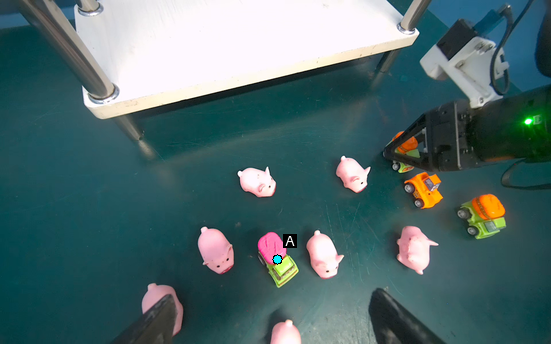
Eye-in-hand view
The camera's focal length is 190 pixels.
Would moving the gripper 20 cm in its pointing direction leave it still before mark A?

No

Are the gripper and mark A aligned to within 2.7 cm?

No

